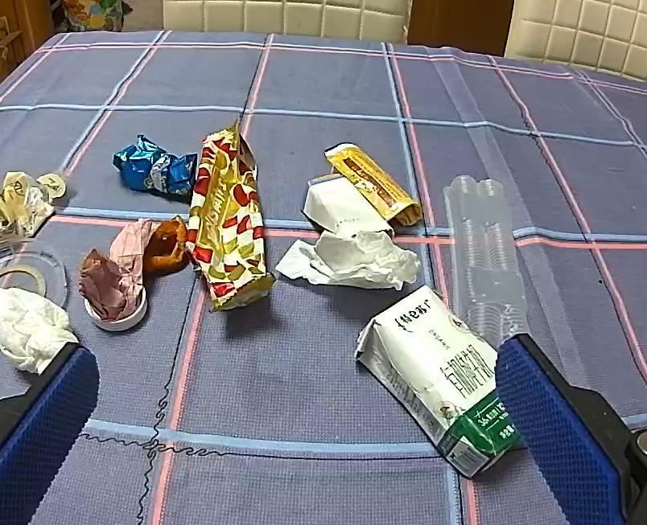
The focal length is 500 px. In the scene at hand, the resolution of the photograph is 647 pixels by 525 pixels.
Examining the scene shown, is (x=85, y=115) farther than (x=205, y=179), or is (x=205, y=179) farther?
(x=85, y=115)

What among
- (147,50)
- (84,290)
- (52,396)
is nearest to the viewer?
(52,396)

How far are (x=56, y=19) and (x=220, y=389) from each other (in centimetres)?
268.5

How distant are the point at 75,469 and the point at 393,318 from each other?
19.2cm

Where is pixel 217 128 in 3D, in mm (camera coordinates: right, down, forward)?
(-100, -126, 447)

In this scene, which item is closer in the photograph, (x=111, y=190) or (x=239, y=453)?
(x=239, y=453)

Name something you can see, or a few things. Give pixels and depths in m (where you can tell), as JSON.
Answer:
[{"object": "white-green milk carton", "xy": [445, 368], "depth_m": 0.245}, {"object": "clear plastic tray", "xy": [485, 256]}]

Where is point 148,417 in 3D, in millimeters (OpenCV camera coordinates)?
(-95, 88, 254)

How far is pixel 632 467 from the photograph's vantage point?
2.72 inches

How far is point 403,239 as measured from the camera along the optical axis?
36.5 centimetres

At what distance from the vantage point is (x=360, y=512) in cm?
23.0

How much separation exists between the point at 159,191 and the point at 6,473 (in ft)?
1.103

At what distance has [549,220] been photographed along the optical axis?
0.393 m

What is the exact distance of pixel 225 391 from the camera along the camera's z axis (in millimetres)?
271

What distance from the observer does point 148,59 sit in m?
0.547

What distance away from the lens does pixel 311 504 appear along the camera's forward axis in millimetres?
231

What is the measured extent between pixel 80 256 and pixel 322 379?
0.629 ft

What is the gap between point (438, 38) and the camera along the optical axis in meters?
1.884
